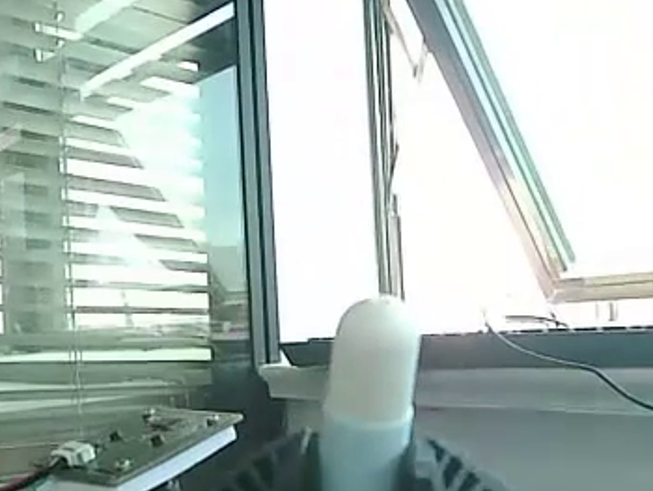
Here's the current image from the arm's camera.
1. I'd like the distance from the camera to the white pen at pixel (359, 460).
Looks like 4.7 in.
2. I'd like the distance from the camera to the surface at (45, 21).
Looks like 30.2 in.
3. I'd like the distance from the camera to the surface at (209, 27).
Looks like 33.9 in.
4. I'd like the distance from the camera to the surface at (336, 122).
Looks like 36.0 in.
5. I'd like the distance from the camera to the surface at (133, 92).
Looks like 31.7 in.
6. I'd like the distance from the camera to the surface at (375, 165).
Looks like 36.9 in.
